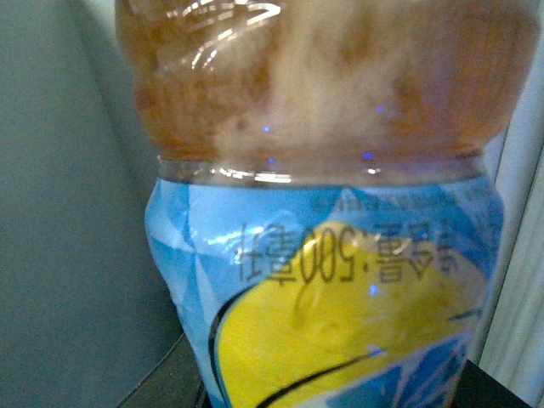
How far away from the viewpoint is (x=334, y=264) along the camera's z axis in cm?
13.0

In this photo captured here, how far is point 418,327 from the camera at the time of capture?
8.1 cm

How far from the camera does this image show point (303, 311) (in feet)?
0.29

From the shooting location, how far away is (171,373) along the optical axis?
0.07 metres

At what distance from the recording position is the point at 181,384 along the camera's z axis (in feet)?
0.22

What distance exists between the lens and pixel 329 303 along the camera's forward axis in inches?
3.76

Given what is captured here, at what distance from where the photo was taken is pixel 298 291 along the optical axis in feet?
0.33
